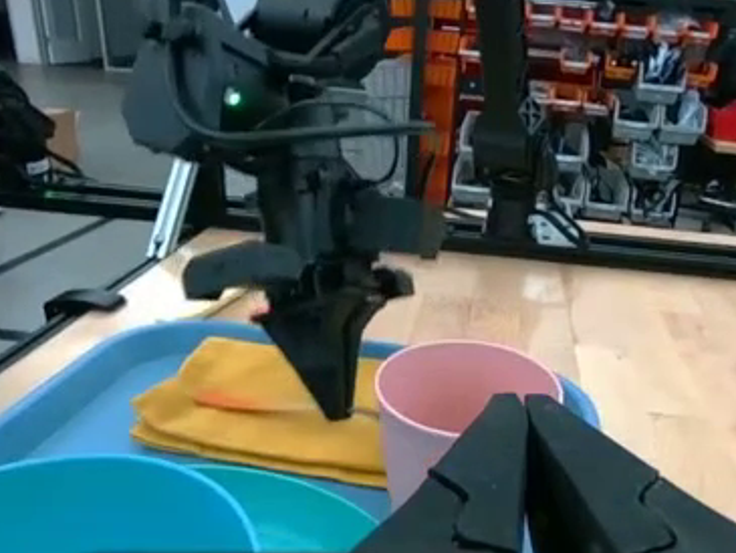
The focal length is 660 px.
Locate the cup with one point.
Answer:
(462, 422)

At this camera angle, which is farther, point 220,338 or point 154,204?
point 154,204

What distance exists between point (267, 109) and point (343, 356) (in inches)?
5.78

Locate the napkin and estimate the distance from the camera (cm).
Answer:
(242, 404), 43.4 cm

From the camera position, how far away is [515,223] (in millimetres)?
746

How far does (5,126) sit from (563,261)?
2.183 ft

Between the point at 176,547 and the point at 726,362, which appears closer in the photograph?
the point at 176,547

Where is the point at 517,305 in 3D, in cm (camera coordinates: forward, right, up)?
(62.6, 14.7, -2.9)

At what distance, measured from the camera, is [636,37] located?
220.1 cm

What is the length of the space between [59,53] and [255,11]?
19.492 ft

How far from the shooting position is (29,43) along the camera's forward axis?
5.546m

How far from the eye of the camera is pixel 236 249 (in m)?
0.334

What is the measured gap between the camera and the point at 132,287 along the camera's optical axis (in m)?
0.640

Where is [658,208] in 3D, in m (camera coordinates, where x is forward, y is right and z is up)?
(2.440, 1.141, 0.267)

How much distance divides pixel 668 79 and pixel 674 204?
0.497 meters

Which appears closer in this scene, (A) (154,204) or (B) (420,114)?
(A) (154,204)

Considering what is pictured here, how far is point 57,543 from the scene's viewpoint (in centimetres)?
26.8

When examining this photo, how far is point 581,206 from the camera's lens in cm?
242.5

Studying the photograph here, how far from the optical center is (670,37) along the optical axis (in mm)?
2144
